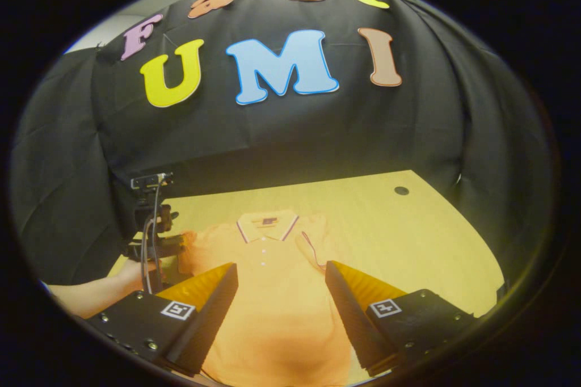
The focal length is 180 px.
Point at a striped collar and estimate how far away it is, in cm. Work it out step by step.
Pixel: (278, 220)
Edge pixels: (238, 229), (294, 224)
Size in the image = sqrt((294 - 238)**2 + (229 - 224)**2) = 56 px
Physical size ~ 15.2 cm
Depth = focal length * physical size / size in the image = 180 * 15.2 / 56 = 48.9 cm
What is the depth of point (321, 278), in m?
0.312
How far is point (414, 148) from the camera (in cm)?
59.9
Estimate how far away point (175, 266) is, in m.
0.365
